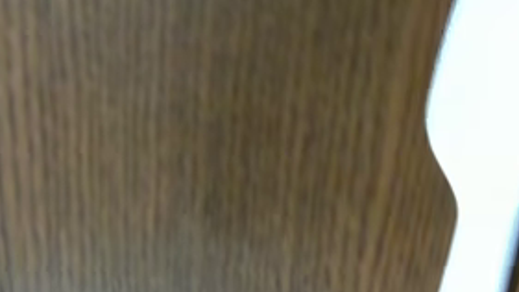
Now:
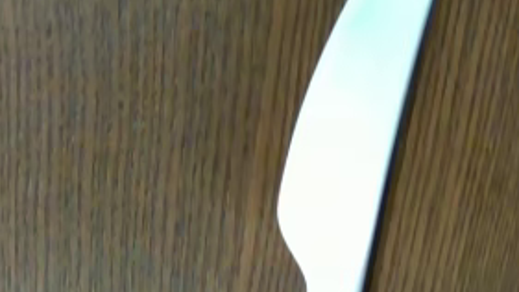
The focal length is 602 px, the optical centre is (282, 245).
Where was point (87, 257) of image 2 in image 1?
[203, 178]
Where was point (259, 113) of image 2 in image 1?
[407, 0]
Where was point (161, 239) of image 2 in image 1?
[287, 155]
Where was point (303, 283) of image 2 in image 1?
[453, 206]
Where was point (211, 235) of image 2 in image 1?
[345, 150]
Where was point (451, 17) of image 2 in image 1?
out of view
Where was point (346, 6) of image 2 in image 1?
out of view
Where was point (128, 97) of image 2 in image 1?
out of view
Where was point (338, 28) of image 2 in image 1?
out of view
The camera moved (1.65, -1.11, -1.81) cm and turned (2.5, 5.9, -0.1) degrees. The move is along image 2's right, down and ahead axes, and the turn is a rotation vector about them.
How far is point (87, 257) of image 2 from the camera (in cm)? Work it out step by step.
Match in image 1: (203, 178)
Lens distortion: small
Corrected for the turn = (203, 178) rotated by (-2.5, -5.9, 0.1) degrees = (139, 203)
Shift in y = 203 - 257 = -54 px
Pixels from centre = 203 - 245 = -42 px
Depth = (focal length × move down - pixels from centre × move ahead) / shift = (602 × (-1.11) - (-42) × (-1.81)) / (-54) = (-668.22 - 76.02) / (-54) = -744.24 / (-54) = 13.8 cm
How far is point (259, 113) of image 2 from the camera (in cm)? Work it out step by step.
Match in image 1: (407, 0)
Lens distortion: small
Corrected for the turn = (407, 0) rotated by (-2.5, -5.9, 0.1) degrees = (342, 34)
Shift in x = 342 - 259 = 83 px
Pixels from centre = 342 - 282 = 60 px
Depth = (focal length × move right - pixels from centre × move ahead) / shift = (602 × 1.65 - 60 × (-1.81)) / 83 = (993.3 - (-108.6)) / 83 = 1101.9 / 83 = 13.3 cm
